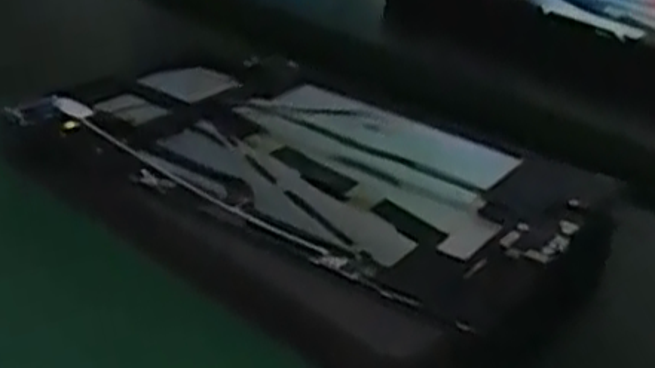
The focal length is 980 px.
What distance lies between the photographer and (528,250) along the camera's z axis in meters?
0.37

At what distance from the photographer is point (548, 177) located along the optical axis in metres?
0.42

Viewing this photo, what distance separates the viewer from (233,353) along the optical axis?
0.35 metres

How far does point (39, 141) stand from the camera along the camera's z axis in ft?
1.45

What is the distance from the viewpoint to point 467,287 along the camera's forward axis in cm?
35.5

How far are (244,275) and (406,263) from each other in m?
0.06

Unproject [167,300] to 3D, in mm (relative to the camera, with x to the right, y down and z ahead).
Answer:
(-63, 46, 387)

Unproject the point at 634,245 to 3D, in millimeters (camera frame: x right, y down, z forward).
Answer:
(126, 25, 398)

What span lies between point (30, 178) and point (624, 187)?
10.35 inches

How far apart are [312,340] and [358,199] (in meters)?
0.08

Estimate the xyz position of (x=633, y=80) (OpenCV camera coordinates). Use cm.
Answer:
(19.7, -6.6, 62.1)

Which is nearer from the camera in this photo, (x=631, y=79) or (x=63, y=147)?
(x=63, y=147)

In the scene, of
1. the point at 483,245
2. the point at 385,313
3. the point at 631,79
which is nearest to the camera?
the point at 385,313

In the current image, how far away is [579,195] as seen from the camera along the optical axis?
41.3cm

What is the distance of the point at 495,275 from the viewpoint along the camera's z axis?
36.0cm

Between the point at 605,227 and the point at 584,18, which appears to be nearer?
the point at 605,227

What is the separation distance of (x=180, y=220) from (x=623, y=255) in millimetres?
181

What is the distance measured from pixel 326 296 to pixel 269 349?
2.8cm

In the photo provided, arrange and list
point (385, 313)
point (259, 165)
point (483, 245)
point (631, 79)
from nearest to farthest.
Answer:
1. point (385, 313)
2. point (483, 245)
3. point (259, 165)
4. point (631, 79)

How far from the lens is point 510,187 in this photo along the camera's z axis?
1.380 feet

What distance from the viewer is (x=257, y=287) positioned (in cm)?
36.1

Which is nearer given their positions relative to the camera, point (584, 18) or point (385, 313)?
point (385, 313)

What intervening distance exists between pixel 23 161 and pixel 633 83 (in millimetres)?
383
